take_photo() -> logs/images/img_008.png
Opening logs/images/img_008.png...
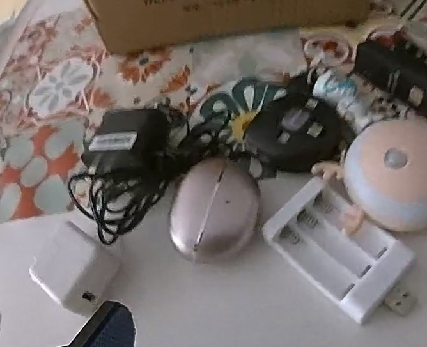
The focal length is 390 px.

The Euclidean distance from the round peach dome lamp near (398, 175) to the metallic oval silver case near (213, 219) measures 100 mm.
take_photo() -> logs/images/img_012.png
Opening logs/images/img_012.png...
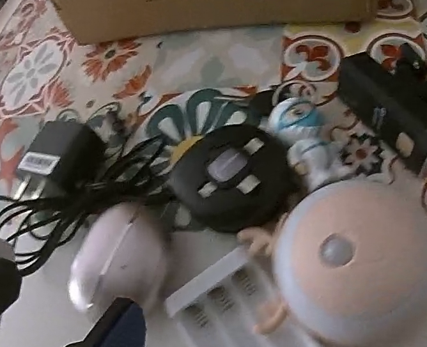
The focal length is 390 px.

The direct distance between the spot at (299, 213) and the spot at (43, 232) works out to 164 mm.
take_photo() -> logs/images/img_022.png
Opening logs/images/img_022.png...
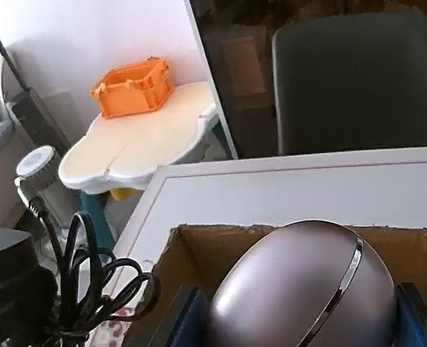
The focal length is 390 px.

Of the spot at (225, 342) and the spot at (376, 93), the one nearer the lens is the spot at (225, 342).
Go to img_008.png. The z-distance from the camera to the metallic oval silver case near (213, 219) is 208 mm.
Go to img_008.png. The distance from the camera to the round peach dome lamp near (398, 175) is 188 mm.
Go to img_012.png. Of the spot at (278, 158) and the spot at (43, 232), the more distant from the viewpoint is the spot at (43, 232).
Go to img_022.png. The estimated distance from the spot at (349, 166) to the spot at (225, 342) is 527 mm.
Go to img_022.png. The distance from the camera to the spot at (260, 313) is 92 mm.
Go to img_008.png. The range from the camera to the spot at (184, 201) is 219 mm.
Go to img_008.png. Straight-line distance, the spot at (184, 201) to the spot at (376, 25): 223 mm.
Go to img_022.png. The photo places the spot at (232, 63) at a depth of 1255 mm.
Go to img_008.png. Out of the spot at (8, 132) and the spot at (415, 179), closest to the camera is the spot at (415, 179).
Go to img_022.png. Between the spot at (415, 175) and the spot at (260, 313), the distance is 511 mm.
